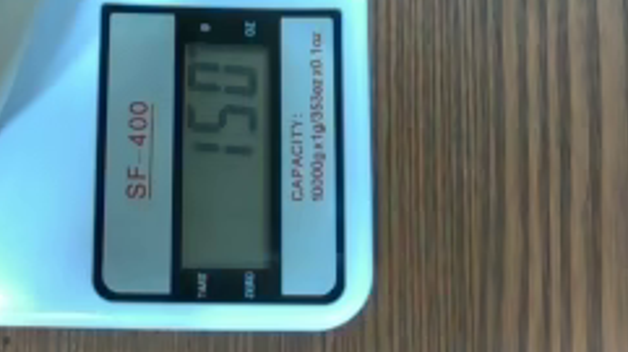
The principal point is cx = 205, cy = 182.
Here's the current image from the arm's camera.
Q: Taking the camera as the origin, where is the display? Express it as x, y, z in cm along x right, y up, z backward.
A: (0.6, 2.7, -19.5)
